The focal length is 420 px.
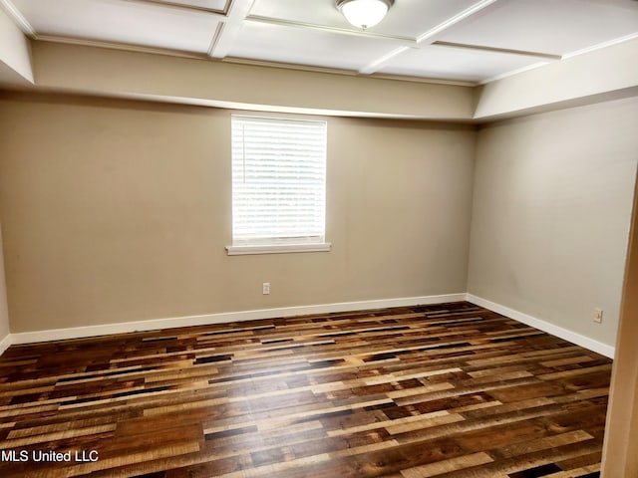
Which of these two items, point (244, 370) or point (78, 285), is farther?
point (78, 285)

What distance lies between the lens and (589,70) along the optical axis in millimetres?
3238

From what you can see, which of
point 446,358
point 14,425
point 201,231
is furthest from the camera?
point 201,231

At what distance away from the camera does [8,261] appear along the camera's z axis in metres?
3.56

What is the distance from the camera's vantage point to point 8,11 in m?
2.60

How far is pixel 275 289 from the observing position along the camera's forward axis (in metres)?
4.43

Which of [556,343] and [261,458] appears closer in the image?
[261,458]

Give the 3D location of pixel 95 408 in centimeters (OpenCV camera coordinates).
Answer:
(-141, 107, 262)

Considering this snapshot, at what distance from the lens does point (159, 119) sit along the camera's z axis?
3824mm

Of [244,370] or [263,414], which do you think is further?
[244,370]

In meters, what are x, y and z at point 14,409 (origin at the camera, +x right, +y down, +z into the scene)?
(-1.90, 1.07, 2.59)

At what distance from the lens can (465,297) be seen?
522cm

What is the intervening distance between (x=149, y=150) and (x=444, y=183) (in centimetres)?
324

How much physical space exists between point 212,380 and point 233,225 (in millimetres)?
1672

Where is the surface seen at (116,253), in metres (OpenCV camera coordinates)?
(-1.87, 0.13, 3.84)

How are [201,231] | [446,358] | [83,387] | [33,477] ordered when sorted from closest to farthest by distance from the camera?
[33,477] → [83,387] → [446,358] → [201,231]

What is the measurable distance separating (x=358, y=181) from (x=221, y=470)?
3.21 metres

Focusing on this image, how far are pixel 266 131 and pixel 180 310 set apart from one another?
6.49 ft

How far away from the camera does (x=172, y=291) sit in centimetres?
406

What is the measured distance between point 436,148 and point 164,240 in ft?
10.3

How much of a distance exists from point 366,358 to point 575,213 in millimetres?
2324

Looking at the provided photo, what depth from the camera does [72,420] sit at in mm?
2488

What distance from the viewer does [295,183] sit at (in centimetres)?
436
